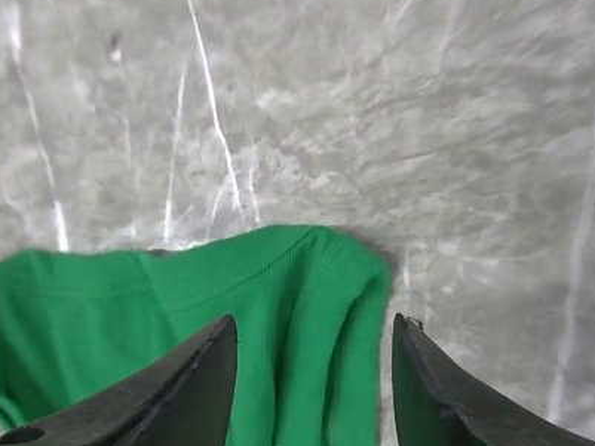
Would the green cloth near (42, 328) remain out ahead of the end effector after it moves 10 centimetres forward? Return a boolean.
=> false
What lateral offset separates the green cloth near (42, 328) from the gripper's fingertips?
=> 6 inches left
